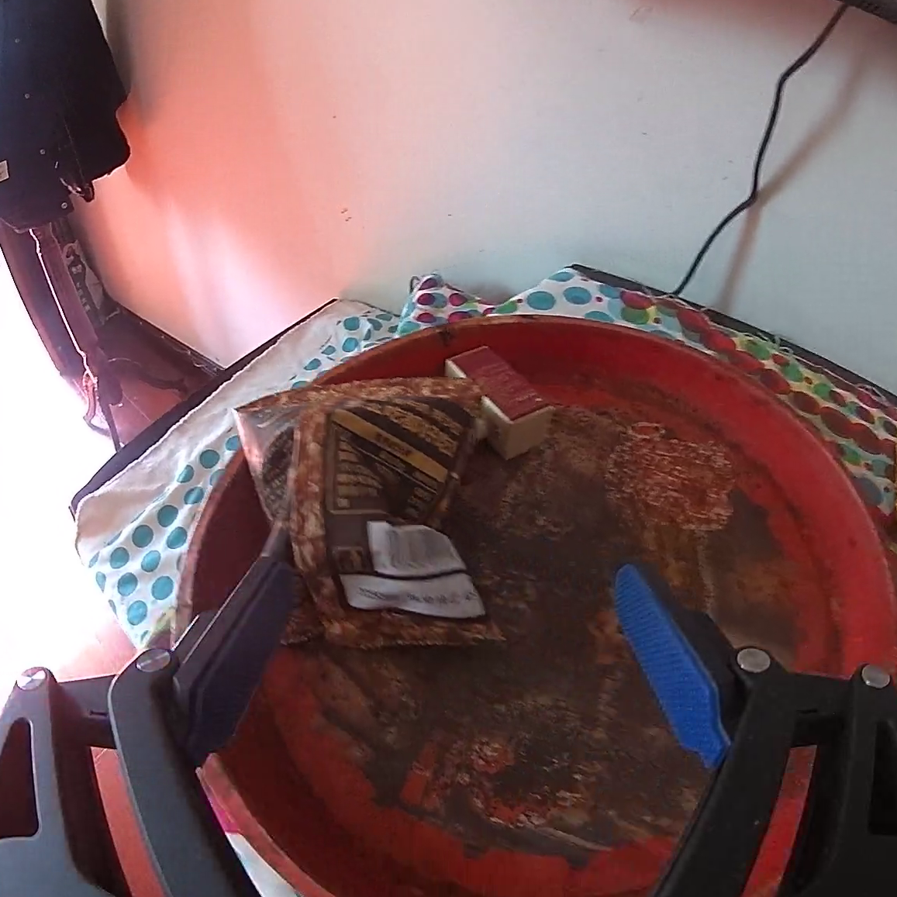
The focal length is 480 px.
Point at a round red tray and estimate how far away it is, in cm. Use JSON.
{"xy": [841, 482], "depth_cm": 18.6}
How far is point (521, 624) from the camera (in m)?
0.184
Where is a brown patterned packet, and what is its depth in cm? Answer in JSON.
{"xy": [376, 513], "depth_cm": 14.7}
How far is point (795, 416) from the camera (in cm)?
21.6
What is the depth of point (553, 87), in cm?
34.0
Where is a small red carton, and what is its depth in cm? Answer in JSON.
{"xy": [504, 397], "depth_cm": 24.5}
